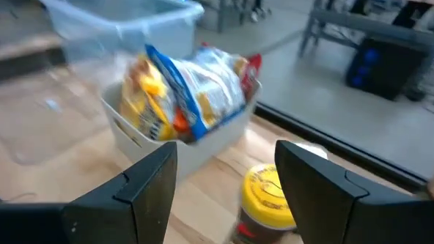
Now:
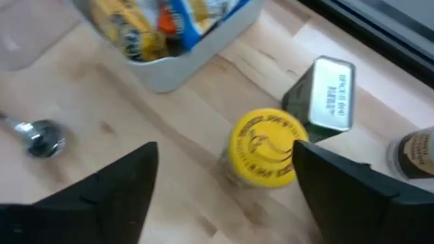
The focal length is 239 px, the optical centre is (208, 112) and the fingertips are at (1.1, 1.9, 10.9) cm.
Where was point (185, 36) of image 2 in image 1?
[195, 127]
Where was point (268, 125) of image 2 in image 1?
[271, 173]
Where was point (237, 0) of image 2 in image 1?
[232, 110]
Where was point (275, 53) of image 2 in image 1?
[260, 156]
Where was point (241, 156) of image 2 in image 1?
[256, 196]
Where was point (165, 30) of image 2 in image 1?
[178, 128]
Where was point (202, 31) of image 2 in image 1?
[208, 127]
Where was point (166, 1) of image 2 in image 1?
[182, 105]
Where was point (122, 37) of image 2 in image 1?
[146, 127]
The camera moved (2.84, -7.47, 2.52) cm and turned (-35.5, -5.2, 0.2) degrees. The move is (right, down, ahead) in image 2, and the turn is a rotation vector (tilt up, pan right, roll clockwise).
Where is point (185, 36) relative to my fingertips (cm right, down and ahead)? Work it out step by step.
Same point in image 1: (195, 127)
Lens distortion: small
Without the rotation = (195, 127) rotated by (35.5, 5.2, -0.2) degrees = (217, -37)
Shift in y = -37 - 36 = -73 px
Pixels from centre = -37 - 112 = -149 px
Depth = (focal length * move down - pixels from centre * move ahead) / shift = (239 * (-7.47) - (-149) * 2.52) / (-73) = (-1785.33 - (-375.48)) / (-73) = -1409.85 / (-73) = 19.3 cm
Right of the camera = (x - centre x) * depth / focal length = (185 - 208) * 19.3 / 239 = -1.9 cm
Down from the camera = (y - centre y) * depth / focal length = (36 - 112) * 19.3 / 239 = -6.1 cm
From the fingertips = (right, down, depth) - fingertips = (-1.9, -6.1, 19.3) - (1.1, 1.9, 10.9) = (-3.0, -8.0, 8.4) cm
Between the fingers? no
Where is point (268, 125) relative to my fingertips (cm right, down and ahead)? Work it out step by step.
Same point in image 1: (271, 173)
Lens distortion: small
Without the rotation = (271, 173) rotated by (35.5, 5.2, -0.2) degrees = (298, 19)
Shift in y = 19 - 125 = -106 px
Pixels from centre = 19 - 112 = -93 px
Depth = (focal length * move down - pixels from centre * move ahead) / shift = (239 * (-7.47) - (-93) * 2.52) / (-106) = (-1785.33 - (-234.36)) / (-106) = -1550.97 / (-106) = 14.6 cm
Right of the camera = (x - centre x) * depth / focal length = (268 - 208) * 14.6 / 239 = 3.7 cm
Down from the camera = (y - centre y) * depth / focal length = (125 - 112) * 14.6 / 239 = 0.8 cm
From the fingertips = (right, down, depth) - fingertips = (3.7, 0.8, 14.6) - (1.1, 1.9, 10.9) = (2.6, -1.1, 3.7) cm
Between the fingers? no
